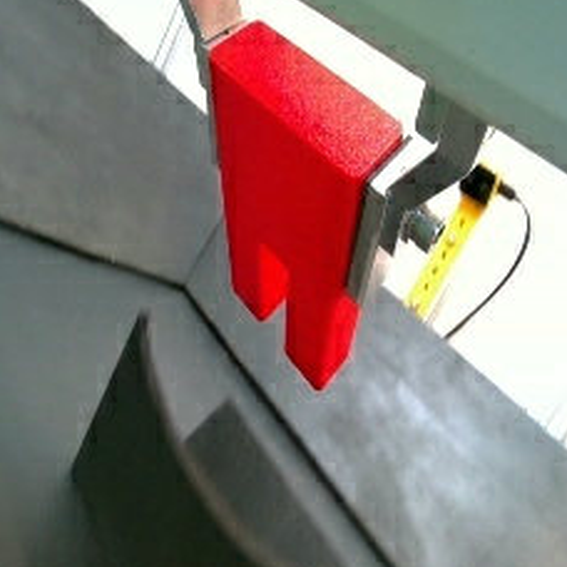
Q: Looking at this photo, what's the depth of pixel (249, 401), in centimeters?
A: 39.8
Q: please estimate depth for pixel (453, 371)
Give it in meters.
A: 0.430
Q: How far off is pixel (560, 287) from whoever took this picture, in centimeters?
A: 49.7
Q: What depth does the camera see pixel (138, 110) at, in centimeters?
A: 45.3
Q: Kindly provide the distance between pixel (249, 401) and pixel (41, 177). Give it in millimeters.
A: 255
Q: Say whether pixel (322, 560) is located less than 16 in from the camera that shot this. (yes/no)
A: Yes
